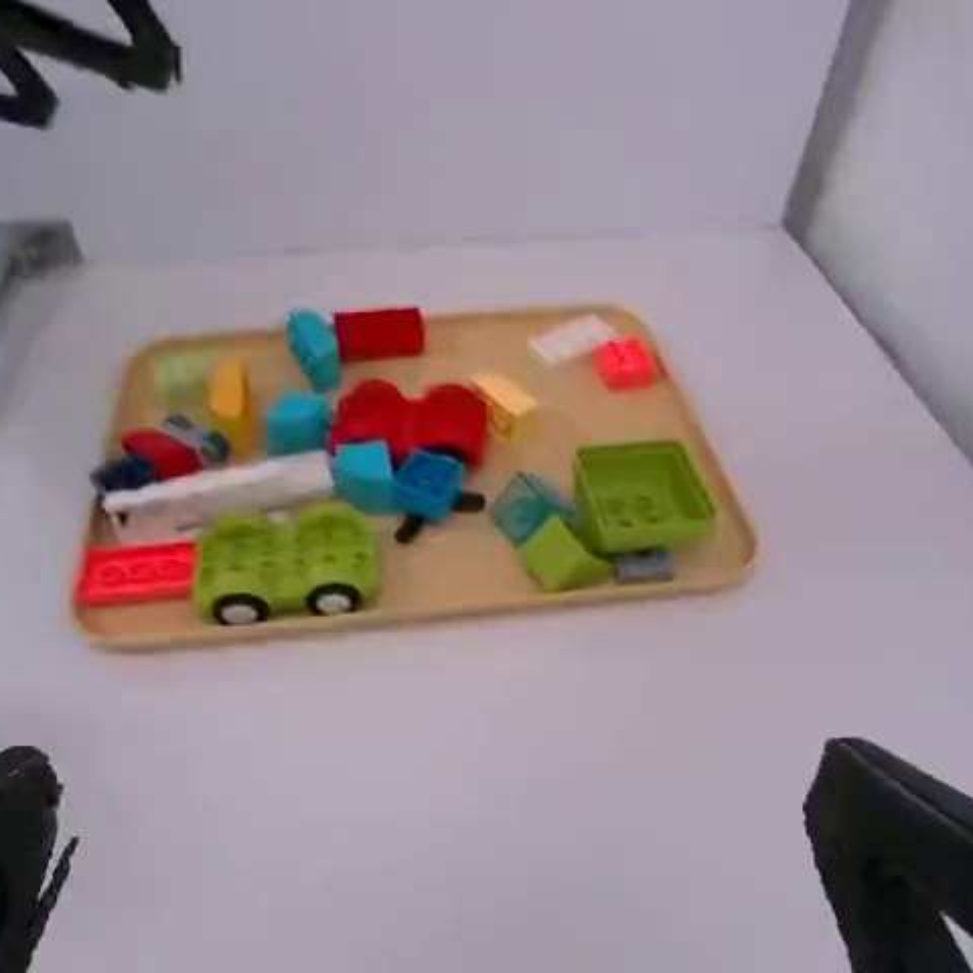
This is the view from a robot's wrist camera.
(1) Is the yellow block @ (507, 400) the wrong answer to 'which is more to the right in this image, the yellow block @ (507, 400) or the car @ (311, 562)?'
Solution: no
(2) If a tool sweeps the yellow block @ (507, 400) rightward in the camera image, does the yellow block @ (507, 400) get closer to the car?
Solution: no
